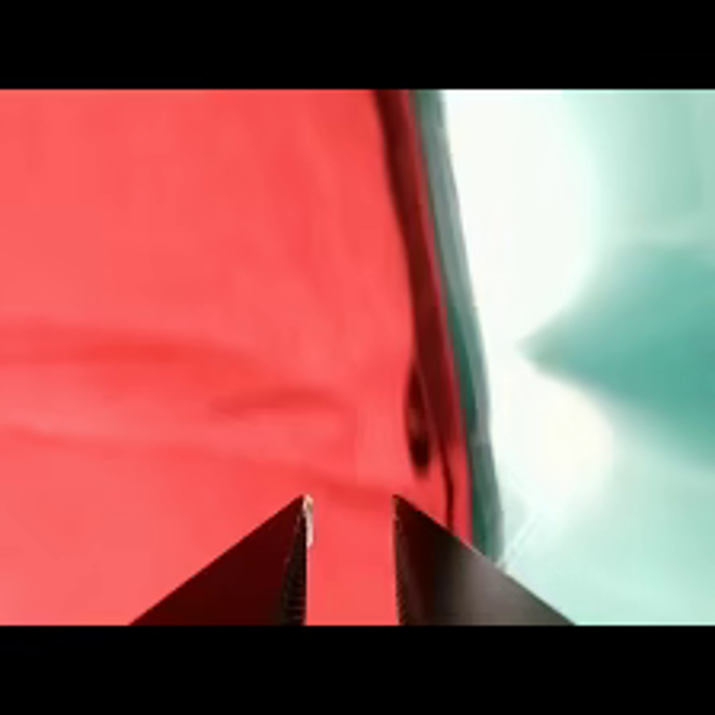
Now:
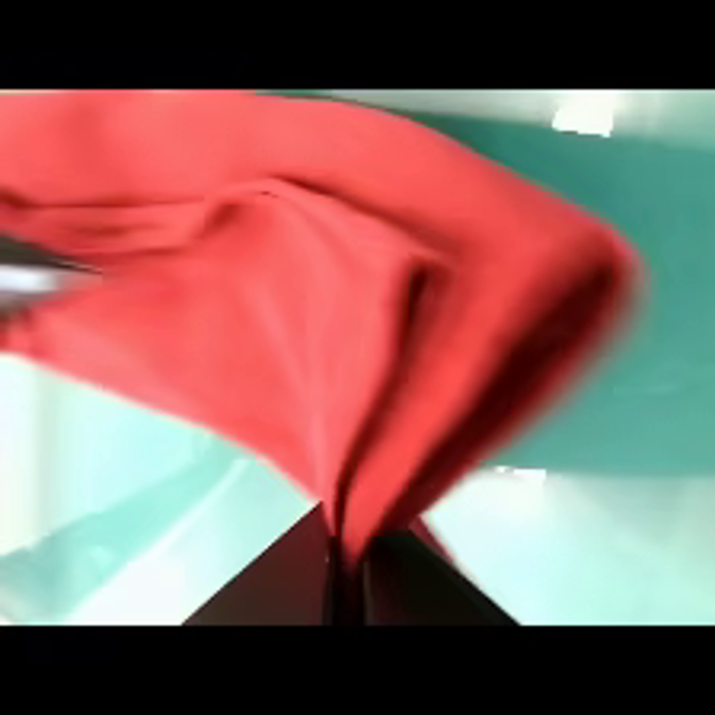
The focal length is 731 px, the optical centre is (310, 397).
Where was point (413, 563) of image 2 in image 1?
on the gripper
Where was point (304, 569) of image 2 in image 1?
on the gripper
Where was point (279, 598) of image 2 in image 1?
on the gripper
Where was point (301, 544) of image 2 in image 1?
on the gripper
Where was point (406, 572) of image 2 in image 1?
on the gripper
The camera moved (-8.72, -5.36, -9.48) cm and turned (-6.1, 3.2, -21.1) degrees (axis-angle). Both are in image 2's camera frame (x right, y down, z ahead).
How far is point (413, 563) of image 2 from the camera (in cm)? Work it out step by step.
Match in image 1: it moves with the camera, so can't triangulate
Depth by eye ≈ 12.5 cm
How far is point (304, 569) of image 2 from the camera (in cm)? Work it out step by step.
Match in image 1: it moves with the camera, so can't triangulate
Depth by eye ≈ 12.4 cm
